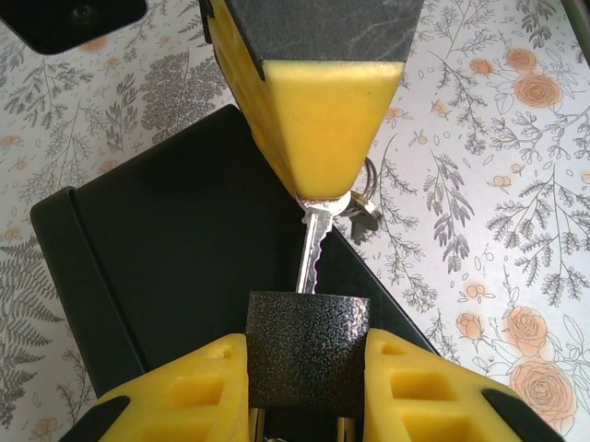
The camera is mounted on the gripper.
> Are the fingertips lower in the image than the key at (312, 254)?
Yes.
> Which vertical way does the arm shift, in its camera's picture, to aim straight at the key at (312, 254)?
Up.
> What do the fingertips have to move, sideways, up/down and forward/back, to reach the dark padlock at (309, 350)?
Right 0.1 centimetres, up 0.7 centimetres, back 0.6 centimetres.
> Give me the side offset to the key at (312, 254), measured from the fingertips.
Right 0.2 centimetres.
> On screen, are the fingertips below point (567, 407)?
No.
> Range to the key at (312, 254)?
10.2 centimetres.
